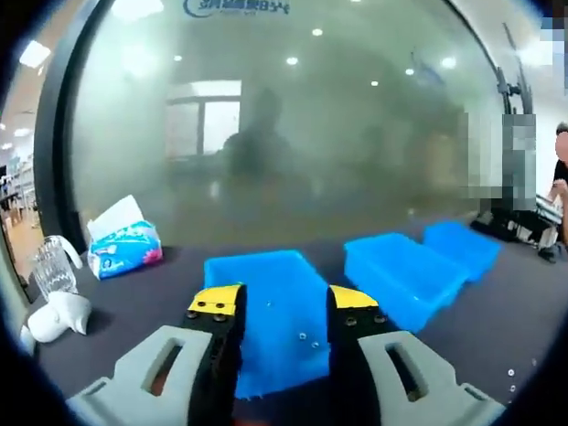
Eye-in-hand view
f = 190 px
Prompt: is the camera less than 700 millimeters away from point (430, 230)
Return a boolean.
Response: true

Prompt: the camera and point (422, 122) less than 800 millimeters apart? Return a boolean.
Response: true

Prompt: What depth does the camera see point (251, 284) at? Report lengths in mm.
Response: 235

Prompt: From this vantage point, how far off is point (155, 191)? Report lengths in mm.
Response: 311

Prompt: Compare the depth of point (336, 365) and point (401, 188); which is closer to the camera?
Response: point (336, 365)

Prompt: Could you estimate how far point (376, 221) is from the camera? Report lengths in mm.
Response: 475

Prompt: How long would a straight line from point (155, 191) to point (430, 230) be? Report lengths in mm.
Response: 546

